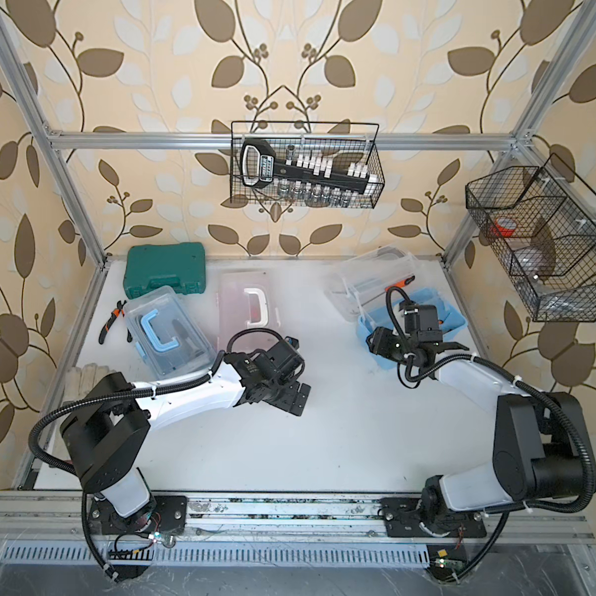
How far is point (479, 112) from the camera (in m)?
0.889
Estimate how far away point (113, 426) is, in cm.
49.4
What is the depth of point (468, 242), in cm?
117.8
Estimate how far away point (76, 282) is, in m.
1.074
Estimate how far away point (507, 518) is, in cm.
69.7
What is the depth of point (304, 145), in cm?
92.7
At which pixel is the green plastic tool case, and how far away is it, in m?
(180, 266), 1.177 m
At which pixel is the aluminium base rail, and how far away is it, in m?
(41, 530), 0.733 m
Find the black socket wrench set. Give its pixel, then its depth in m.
(301, 178), 0.861 m
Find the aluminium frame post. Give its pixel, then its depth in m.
(30, 99), 0.852 m
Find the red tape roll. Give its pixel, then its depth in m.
(503, 226), 0.819 m
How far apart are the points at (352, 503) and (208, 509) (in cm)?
30.4
